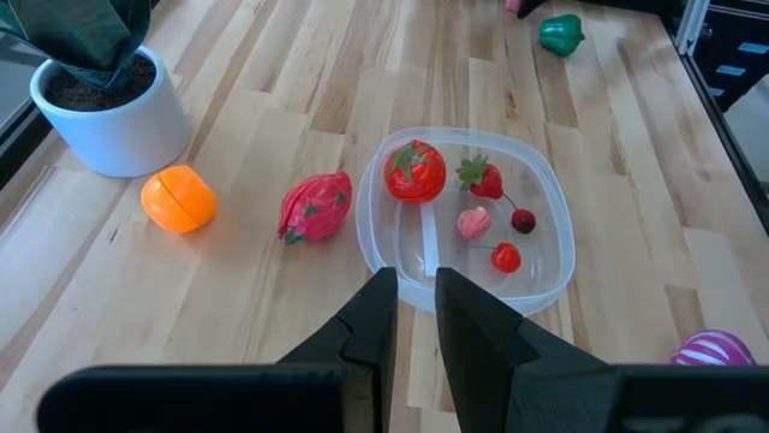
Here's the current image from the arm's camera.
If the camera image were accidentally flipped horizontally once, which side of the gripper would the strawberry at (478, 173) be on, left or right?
left
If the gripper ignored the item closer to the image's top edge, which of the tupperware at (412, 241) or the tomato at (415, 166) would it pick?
the tupperware
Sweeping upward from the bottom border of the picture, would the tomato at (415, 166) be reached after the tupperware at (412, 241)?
yes
